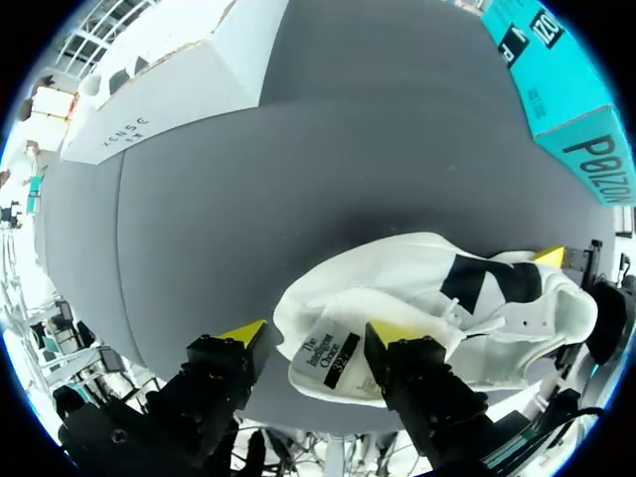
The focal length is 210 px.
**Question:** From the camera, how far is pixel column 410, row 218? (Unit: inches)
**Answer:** 6.3 inches

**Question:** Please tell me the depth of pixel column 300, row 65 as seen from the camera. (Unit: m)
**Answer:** 0.155 meters

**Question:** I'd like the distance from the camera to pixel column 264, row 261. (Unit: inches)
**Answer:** 7.0 inches

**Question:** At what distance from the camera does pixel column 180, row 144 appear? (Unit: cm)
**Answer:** 17.7 centimeters

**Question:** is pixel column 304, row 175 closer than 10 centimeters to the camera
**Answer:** no

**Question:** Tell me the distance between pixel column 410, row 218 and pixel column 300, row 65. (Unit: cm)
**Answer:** 18.7 centimeters

